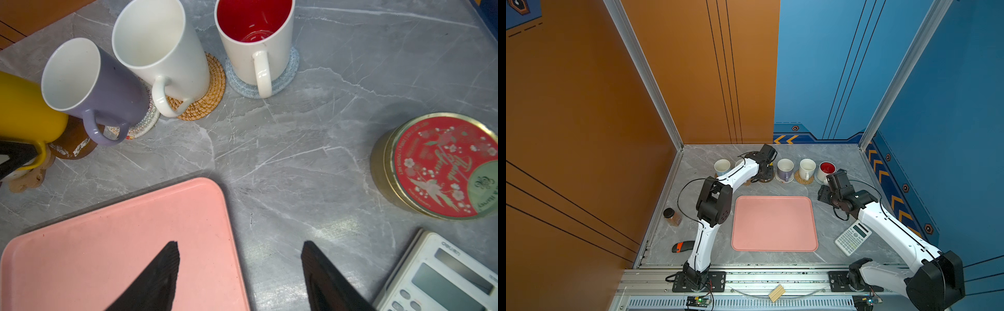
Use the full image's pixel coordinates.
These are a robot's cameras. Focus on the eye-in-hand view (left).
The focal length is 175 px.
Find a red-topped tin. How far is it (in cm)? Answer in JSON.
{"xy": [441, 166], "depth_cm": 16.8}
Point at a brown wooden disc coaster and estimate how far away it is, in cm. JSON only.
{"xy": [75, 145], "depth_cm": 28.9}
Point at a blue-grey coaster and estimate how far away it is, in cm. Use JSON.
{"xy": [291, 72], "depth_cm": 24.2}
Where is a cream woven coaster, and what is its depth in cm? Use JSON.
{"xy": [142, 124], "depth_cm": 27.8}
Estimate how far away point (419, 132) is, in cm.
17.5
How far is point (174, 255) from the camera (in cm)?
8.7
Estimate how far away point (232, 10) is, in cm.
20.6
